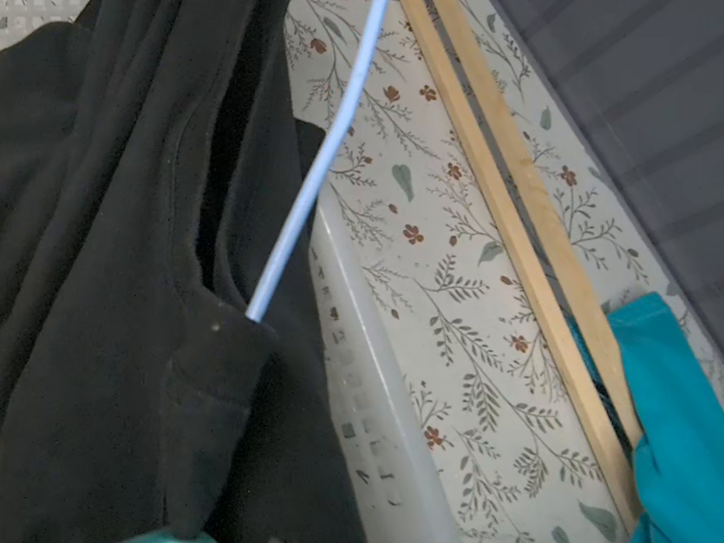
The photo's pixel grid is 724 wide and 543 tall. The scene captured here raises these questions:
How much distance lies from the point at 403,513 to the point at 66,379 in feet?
0.615

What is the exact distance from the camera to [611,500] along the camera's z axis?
0.505 m

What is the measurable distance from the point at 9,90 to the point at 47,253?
0.094 metres

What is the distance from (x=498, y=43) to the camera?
2.120 ft

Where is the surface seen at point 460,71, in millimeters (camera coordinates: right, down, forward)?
(77, -164, 567)

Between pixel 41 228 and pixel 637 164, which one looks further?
pixel 637 164

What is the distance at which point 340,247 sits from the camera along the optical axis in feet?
1.034

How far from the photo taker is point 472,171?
0.554 metres

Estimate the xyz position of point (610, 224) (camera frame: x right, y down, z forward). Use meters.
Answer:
(0.203, -0.041, 0.627)

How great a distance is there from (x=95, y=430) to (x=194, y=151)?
0.293ft

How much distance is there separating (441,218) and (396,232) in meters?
0.048

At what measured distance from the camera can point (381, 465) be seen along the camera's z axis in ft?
1.005

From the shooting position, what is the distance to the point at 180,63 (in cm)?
20.4

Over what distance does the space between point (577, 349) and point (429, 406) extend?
12.9cm

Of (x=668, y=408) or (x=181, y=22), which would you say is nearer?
(x=181, y=22)

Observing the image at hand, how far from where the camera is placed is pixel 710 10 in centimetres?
60.0

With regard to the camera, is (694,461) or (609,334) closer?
(694,461)

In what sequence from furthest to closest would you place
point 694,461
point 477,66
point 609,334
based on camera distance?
point 477,66 > point 609,334 > point 694,461

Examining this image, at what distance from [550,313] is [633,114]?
0.245 meters

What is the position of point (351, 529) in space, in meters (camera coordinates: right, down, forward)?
(-0.005, 0.063, 0.166)

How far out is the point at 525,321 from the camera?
1.726 feet

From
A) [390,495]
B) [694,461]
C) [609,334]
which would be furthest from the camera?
[609,334]

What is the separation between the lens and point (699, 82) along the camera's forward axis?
62.1 centimetres
